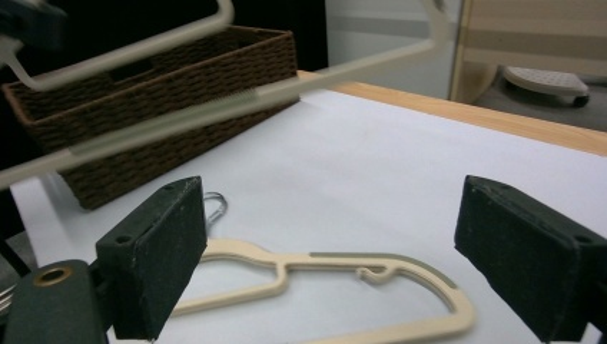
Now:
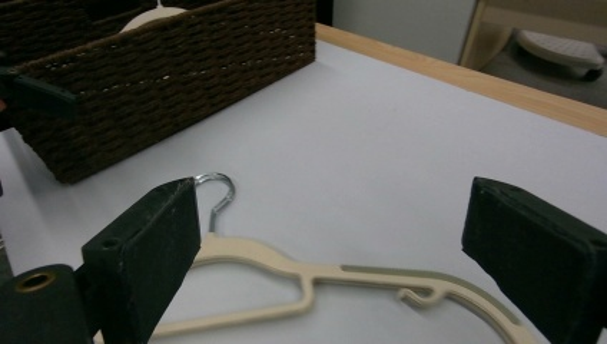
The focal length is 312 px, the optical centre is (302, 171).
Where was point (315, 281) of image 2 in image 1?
[288, 267]
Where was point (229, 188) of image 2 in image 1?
[222, 203]
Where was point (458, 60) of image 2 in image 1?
[448, 96]
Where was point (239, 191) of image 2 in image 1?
[231, 206]
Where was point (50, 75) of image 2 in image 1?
[81, 119]
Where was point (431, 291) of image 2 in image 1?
[385, 269]
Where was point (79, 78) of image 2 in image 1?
[103, 121]
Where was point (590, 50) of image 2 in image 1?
[573, 80]
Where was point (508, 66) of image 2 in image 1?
[499, 99]
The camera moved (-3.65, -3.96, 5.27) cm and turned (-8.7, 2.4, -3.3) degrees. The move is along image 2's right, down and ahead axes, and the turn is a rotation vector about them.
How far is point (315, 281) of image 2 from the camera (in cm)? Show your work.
Same point in image 1: (288, 267)
Lens distortion: small
Corrected for the turn = (288, 267) rotated by (8.7, -2.4, 3.3) degrees = (272, 216)
Disparity in y = 216 - 281 = -65 px
Pixels from centre = 216 - 171 = 45 px
Depth = (focal length * move down - pixels from centre * move ahead) / disparity = (312 * (-3.96) - 45 * 5.27) / (-65) = (-1235.52 - 237.15) / (-65) = -1472.67 / (-65) = 22.7 cm
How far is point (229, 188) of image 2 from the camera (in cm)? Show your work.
Same point in image 1: (222, 203)
Lens distortion: small
Corrected for the turn = (222, 203) rotated by (8.7, -2.4, 3.3) degrees = (208, 151)
Disparity in y = 151 - 188 = -37 px
Pixels from centre = 151 - 171 = -20 px
Depth = (focal length * move down - pixels from centre * move ahead) / disparity = (312 * (-3.96) - (-20) * 5.27) / (-37) = (-1235.52 - (-105.4)) / (-37) = -1130.12 / (-37) = 30.5 cm
